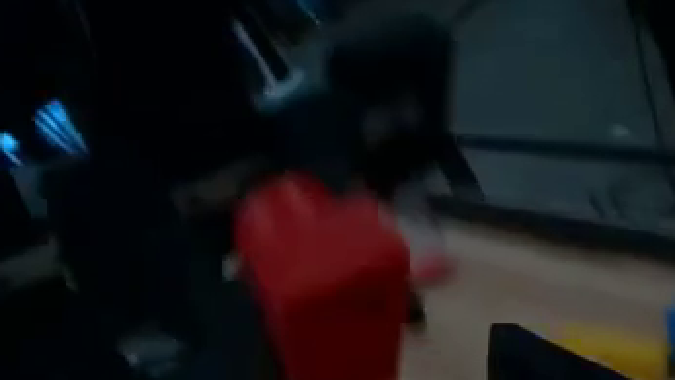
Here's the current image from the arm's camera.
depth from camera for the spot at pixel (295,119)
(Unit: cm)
19.6 centimeters

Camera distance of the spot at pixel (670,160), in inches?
72.8 inches

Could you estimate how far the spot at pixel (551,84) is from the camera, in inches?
100.3 inches

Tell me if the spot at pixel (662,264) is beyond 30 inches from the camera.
No

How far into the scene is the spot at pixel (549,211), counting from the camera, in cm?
58.7 centimeters

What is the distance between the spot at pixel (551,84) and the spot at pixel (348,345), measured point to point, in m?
2.600 meters

